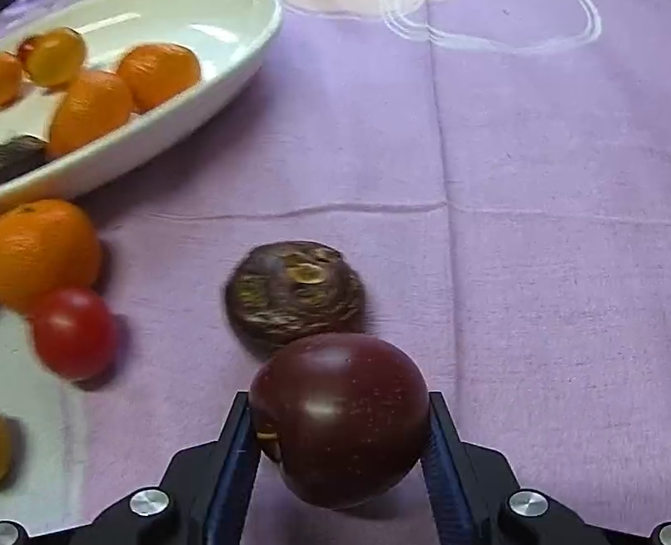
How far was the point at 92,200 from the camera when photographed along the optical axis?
20.8 cm

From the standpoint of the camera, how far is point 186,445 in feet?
0.45

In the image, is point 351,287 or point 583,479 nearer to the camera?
point 583,479

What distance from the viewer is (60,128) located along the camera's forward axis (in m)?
0.18

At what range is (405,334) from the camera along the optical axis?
153mm

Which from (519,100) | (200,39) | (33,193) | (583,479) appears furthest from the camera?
(200,39)

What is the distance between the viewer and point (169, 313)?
0.548ft

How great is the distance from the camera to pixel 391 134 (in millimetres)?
219

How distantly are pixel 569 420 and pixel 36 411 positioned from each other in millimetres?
165

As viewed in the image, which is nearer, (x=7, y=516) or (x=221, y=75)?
(x=7, y=516)

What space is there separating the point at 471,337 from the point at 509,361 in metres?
0.01

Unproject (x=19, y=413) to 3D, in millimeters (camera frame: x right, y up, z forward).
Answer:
(-106, -47, 145)

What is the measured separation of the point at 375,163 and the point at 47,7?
0.45 meters

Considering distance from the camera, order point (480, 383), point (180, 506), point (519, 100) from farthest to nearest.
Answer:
point (519, 100) → point (480, 383) → point (180, 506)

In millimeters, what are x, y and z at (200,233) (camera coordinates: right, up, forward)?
(-51, 15, 190)

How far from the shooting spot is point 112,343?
0.15m

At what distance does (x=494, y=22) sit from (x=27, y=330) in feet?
0.98

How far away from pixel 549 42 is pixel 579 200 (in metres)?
0.14

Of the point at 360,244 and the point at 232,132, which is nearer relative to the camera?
the point at 360,244

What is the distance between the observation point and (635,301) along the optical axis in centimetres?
15.0

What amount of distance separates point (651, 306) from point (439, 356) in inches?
2.98

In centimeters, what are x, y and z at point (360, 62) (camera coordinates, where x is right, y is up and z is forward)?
(1.3, 11.4, 26.4)

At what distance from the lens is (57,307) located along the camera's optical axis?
140 mm
